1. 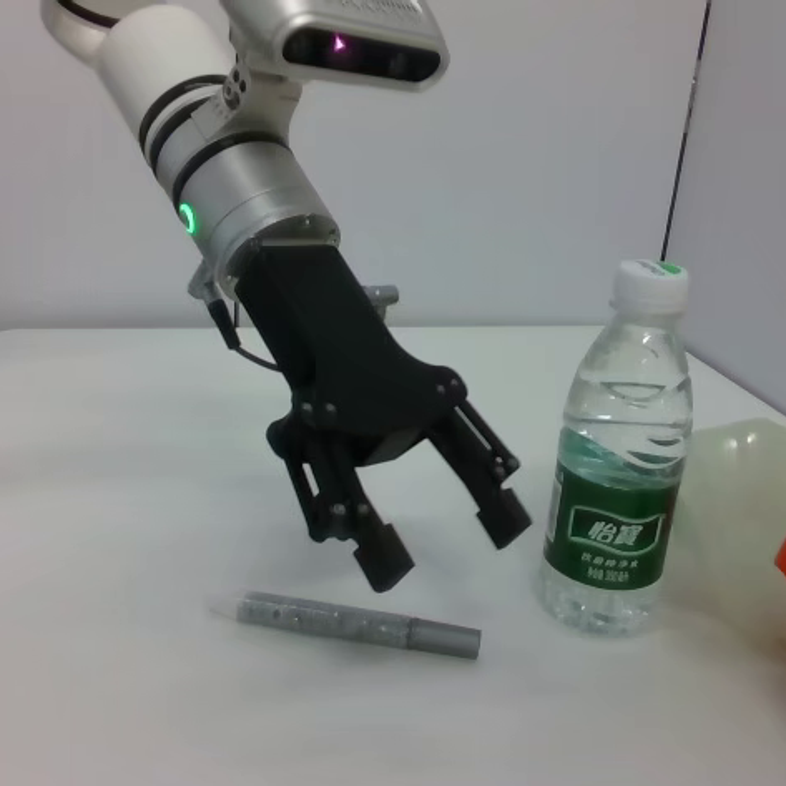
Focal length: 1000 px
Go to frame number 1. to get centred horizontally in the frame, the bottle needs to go left.
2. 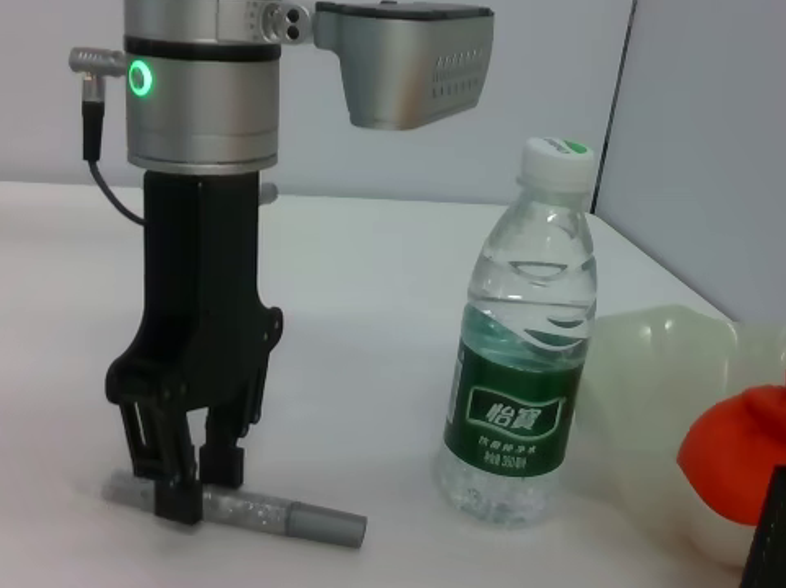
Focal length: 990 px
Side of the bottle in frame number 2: right.
